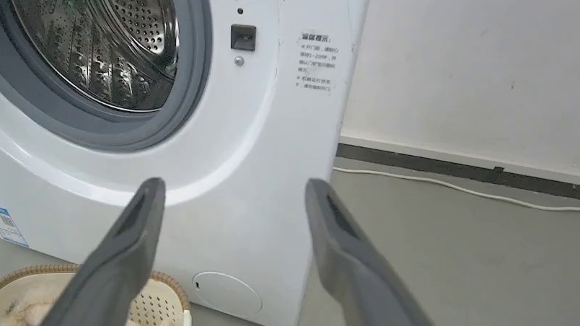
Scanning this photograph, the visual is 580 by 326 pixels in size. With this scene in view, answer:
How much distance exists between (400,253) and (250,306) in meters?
0.36

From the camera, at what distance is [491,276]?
0.74 metres

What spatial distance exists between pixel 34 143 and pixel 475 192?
0.93 m

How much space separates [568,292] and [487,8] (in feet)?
1.81

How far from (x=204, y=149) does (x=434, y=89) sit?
62.5 centimetres

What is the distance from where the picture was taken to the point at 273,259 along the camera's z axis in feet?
1.49

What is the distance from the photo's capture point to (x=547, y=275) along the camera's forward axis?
2.477 feet

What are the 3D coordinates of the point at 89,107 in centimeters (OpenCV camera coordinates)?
(-29.7, -8.3, 47.8)

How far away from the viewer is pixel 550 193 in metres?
0.93

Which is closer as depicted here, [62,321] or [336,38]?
[62,321]

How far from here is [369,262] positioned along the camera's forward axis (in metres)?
0.09

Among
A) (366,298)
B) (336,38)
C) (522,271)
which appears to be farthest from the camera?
(522,271)

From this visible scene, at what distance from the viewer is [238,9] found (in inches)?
11.75

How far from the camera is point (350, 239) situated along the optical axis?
91 mm

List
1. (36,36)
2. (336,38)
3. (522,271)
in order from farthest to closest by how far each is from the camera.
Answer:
(522,271) → (36,36) → (336,38)

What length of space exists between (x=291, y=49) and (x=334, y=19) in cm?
3.9

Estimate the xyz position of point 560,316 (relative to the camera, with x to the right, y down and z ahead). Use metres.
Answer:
(0.466, 0.269, 0.684)

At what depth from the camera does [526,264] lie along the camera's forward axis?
0.77 m

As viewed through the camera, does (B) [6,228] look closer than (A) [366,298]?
No

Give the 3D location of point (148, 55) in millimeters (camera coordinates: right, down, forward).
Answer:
(-247, -190, 587)

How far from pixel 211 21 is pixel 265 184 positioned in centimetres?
17.3

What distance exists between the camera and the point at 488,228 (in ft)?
2.75

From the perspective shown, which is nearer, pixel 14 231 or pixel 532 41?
pixel 14 231
